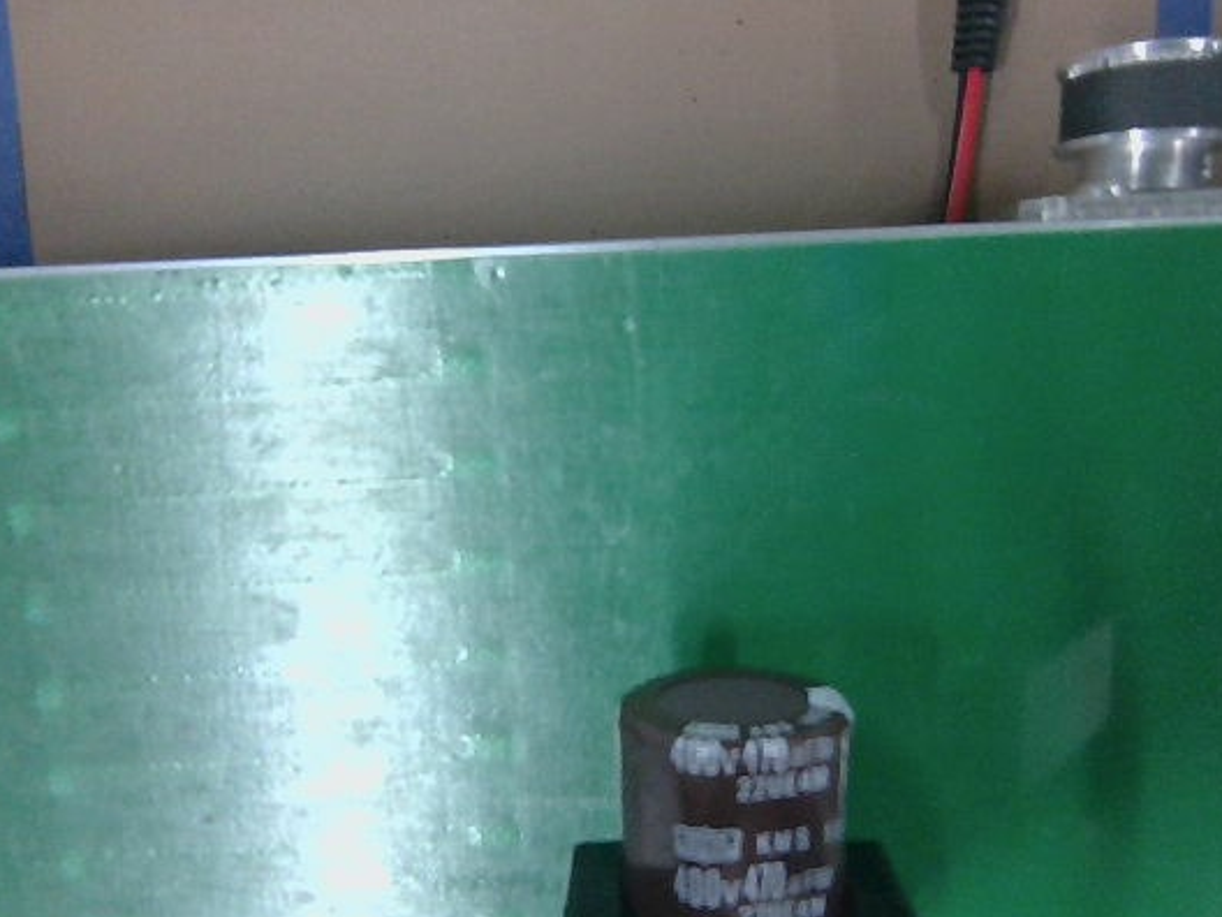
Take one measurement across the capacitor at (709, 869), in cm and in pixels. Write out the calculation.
True size ≈ 2.8 cm
Edge pixels: (626, 869), (841, 869)
Size in the image = 841 - 626 = 215 px
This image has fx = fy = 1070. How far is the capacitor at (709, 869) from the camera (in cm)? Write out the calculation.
Distance from the camera = focal length * true size / size in the image = 1070 * 2.8 / 215 = 13.9 cm
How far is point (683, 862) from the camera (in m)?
0.134
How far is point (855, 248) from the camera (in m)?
0.147
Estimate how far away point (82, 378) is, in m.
0.166
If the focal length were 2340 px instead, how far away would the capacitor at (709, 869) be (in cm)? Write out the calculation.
Distance from the camera = focal length * true size / size in the image = 2340 * 2.8 / 215 = 30.5 cm
